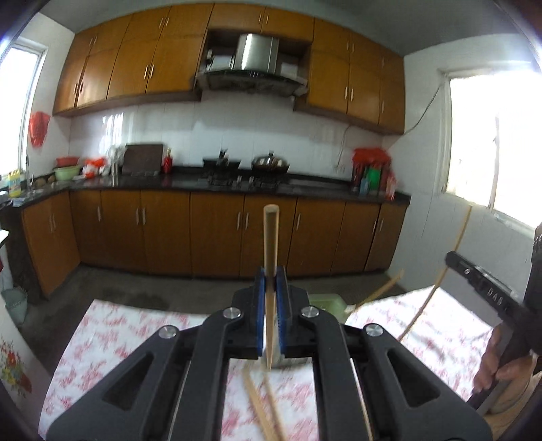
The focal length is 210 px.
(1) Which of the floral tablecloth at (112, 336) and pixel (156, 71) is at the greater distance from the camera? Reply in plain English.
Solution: That's pixel (156, 71).
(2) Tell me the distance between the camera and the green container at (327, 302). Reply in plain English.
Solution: Approximately 0.36 m.
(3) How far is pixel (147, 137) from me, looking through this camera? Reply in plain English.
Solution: Pixel (147, 137) sits about 1.62 m away.
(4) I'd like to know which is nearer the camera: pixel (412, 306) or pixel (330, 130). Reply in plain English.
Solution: Closer: pixel (412, 306)
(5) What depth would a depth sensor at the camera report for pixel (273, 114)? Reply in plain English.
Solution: 1.78 m, roughly.
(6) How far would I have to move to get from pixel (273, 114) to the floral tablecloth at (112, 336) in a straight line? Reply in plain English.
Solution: Roughly 1.97 m.
